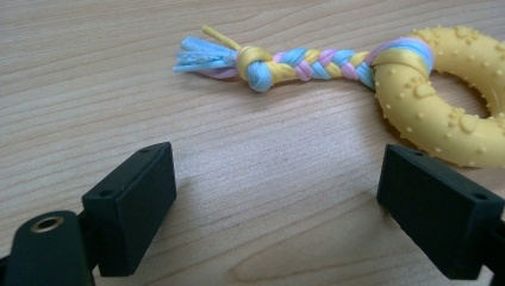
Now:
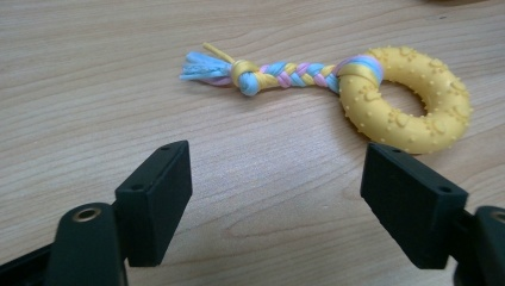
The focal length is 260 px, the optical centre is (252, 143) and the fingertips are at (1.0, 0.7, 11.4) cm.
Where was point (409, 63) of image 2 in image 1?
[467, 47]
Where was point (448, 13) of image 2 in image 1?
out of view
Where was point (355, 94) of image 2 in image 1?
[399, 88]
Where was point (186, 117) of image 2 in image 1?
[181, 119]
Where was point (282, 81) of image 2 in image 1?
[302, 73]
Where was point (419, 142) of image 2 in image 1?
[493, 153]
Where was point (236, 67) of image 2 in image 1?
[243, 54]
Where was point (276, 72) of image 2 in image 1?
[294, 61]
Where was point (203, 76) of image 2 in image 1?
[202, 67]
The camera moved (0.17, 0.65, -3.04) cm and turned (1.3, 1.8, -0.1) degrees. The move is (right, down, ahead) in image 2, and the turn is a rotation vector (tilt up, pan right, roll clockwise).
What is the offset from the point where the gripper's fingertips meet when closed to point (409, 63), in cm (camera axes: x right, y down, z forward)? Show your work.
Match in image 1: (467, 47)
Lens distortion: small
Corrected for the turn = (467, 47) rotated by (-1.3, -1.8, 0.1) degrees = (452, 56)
Shift in x = 452 - 409 = 43 px
Pixels from centre = 452 - 252 = 200 px
Depth = (focal length × move right - pixels from centre × move ahead) / shift = (260 × 0.17 - 200 × (-3.04)) / 43 = (44.2 - (-608)) / 43 = 652.2 / 43 = 15.2 cm
Right of the camera = (x - centre x) × depth / focal length = (409 - 252) × 15.2 / 260 = 9.2 cm
Down from the camera = (y - centre y) × depth / focal length = (63 - 143) × 15.2 / 260 = -4.7 cm
Offset = (right, down, depth) - fingertips = (9.2, -4.7, 15.2) - (1.0, 0.7, 11.4) = (8.2, -5.4, 3.8) cm
Would the fingertips close on that exact spot? no
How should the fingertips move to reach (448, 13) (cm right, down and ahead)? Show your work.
Match in image 1: out of view, so can't triangulate
Depth by eye ≈ 20.6 cm
Right of the camera ≈ 15.7 cm
Down from the camera ≈ -10.4 cm
Offset = (right, down, depth) - fingertips = (15.7, -10.4, 20.6) - (1.0, 0.7, 11.4) = (14.7, -11.1, 9.2) cm
Would the fingertips close on that exact spot? no
